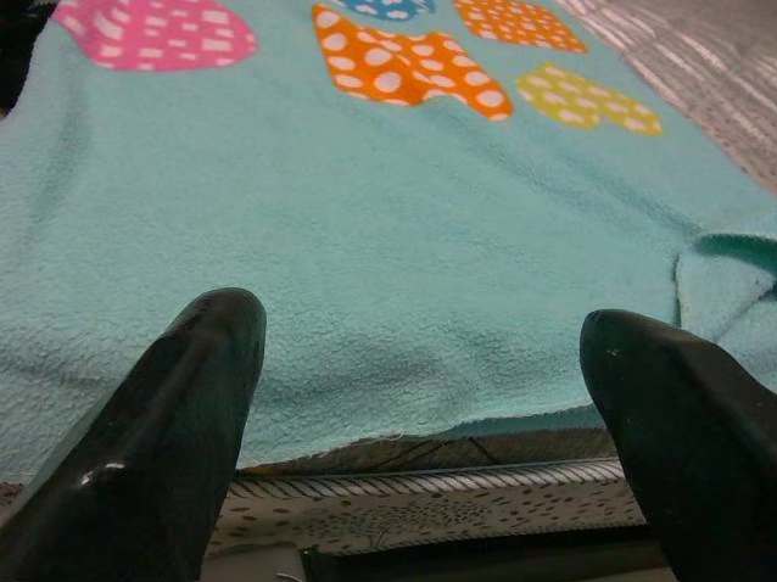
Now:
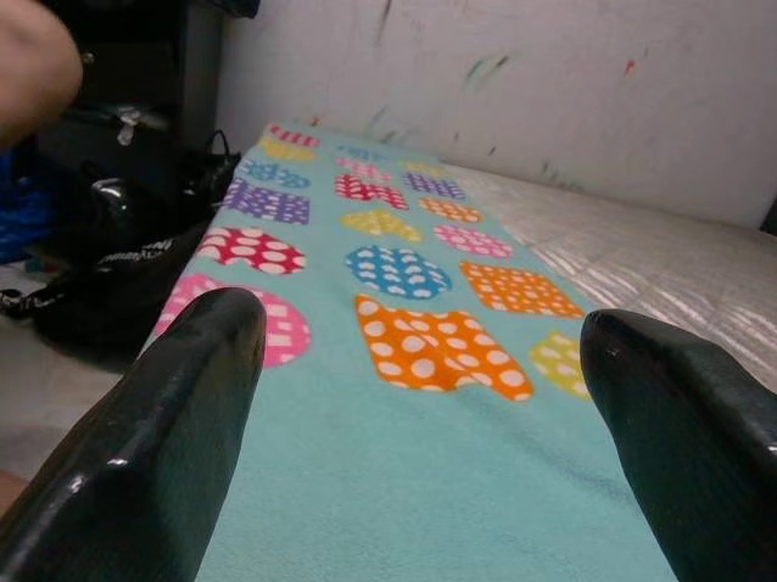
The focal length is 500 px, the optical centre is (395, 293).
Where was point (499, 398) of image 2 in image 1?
[473, 115]
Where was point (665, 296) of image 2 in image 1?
[686, 41]
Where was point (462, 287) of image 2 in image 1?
[446, 12]
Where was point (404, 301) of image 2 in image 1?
[375, 21]
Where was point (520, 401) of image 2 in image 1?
[496, 120]
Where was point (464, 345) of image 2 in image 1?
[440, 66]
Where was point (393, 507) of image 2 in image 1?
[337, 200]
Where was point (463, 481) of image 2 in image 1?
[419, 183]
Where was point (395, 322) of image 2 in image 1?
[358, 34]
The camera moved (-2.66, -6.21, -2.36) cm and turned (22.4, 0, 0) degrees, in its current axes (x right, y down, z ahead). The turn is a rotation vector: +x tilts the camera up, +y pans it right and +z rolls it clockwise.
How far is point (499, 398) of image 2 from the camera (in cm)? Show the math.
Same point in image 1: (473, 115)
Lens distortion: small
Corrected for the turn = (473, 115) rotated by (-22.4, 0, 0) degrees = (469, 317)
Shift in y = 317 - 398 = -81 px
Pixels from centre = 317 - 293 = 24 px
Depth = (focal length * move down - pixels from centre * move ahead) / shift = (500 * (-6.21) - 24 * (-2.36)) / (-81) = (-3105 - (-56.64)) / (-81) = -3048.36 / (-81) = 37.6 cm
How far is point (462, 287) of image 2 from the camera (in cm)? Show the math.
Same point in image 1: (446, 12)
Lens distortion: small
Corrected for the turn = (446, 12) rotated by (-22.4, 0, 0) degrees = (440, 232)
Shift in y = 232 - 287 = -55 px
Pixels from centre = 232 - 293 = -61 px
Depth = (focal length * move down - pixels from centre * move ahead) / shift = (500 * (-6.21) - (-61) * (-2.36)) / (-55) = (-3105 - 143.96) / (-55) = -3248.96 / (-55) = 59.1 cm
